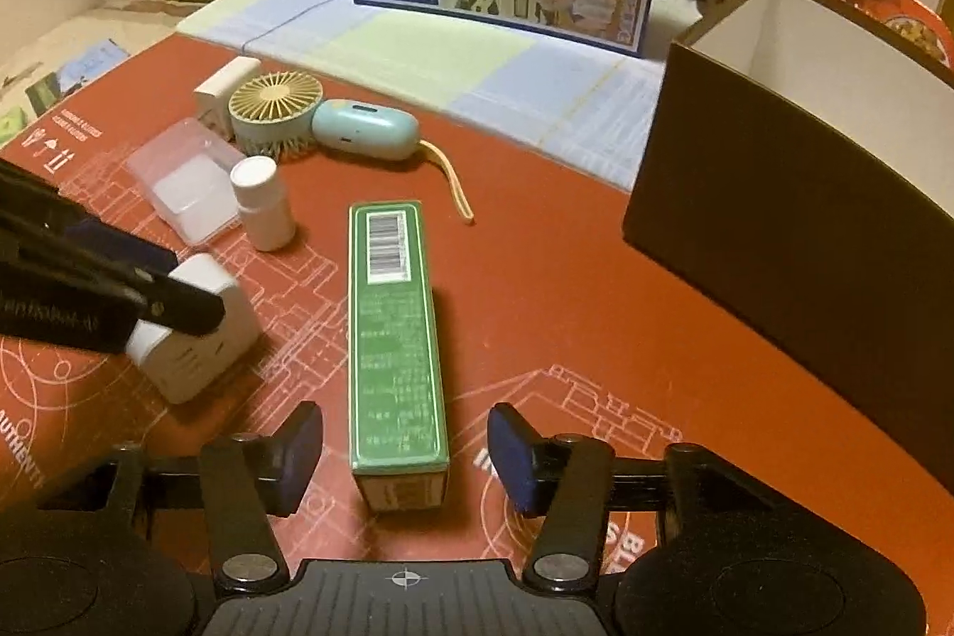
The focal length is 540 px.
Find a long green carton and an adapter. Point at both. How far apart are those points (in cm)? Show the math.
Long green carton: at (396, 321), depth ≈ 17.9 cm
Adapter: at (204, 363), depth ≈ 22.1 cm
Offset in the image plane ≈ 8.8 cm
Depth offset = 22.1 − 17.9 = 4.2 cm
Total distance = √(offset in the image plane² + depth offset²) = √(8.8² + 4.2²) = 9.8 cm
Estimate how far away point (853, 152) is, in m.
0.142
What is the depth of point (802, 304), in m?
0.200
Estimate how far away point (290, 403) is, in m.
0.228
